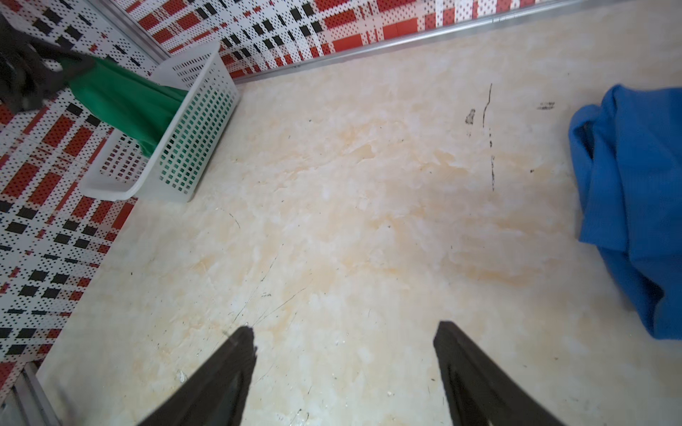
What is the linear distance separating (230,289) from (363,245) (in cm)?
21.6

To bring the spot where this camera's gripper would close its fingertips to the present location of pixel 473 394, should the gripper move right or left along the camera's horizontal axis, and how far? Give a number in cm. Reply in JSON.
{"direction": "right", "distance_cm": 3.9}

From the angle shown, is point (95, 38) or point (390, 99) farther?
point (95, 38)

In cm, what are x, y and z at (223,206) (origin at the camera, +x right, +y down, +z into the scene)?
(-22.4, -0.2, 44.3)

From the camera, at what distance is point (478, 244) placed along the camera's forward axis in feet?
0.797

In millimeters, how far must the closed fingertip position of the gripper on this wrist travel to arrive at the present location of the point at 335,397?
198

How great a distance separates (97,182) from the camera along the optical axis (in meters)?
0.522

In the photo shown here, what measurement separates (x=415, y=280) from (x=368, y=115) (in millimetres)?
247

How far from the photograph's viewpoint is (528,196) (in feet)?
0.792

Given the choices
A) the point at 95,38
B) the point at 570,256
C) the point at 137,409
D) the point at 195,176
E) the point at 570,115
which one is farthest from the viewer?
the point at 95,38

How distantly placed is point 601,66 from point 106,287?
87.9 centimetres

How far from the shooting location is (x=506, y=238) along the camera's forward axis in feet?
0.770

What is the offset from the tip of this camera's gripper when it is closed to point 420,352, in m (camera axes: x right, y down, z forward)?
(0.073, 0.079, 0.133)

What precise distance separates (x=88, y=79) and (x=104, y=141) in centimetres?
31.5

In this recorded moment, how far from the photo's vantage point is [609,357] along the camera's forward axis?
0.581ft

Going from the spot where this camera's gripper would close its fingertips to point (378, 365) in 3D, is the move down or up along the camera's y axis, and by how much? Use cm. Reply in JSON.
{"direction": "down", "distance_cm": 9.6}

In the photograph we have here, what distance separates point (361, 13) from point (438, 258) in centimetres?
45.2

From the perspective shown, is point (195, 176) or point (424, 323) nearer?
point (424, 323)

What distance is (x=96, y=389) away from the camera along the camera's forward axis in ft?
1.302

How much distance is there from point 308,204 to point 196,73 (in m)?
0.482

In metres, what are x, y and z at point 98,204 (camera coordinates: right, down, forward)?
(-0.614, -0.008, 0.596)

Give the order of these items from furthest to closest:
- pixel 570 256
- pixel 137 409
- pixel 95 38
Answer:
pixel 95 38
pixel 137 409
pixel 570 256

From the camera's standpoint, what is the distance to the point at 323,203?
13.68 inches

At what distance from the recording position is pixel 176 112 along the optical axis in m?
0.469

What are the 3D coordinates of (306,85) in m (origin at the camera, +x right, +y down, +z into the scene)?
(-0.077, -0.235, 0.489)

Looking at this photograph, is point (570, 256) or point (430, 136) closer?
point (570, 256)

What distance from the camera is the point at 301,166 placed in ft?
1.310
